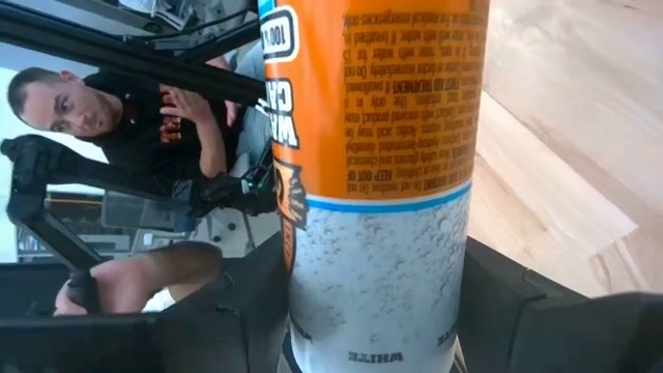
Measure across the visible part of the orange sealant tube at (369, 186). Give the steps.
Real span ≈ 4.2 cm
Opposite edges: (278, 186), (469, 186)
Span in pixels = 469 - 278 = 191 px
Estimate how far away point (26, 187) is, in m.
0.46
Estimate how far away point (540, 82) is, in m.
0.30
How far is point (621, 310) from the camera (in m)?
0.04
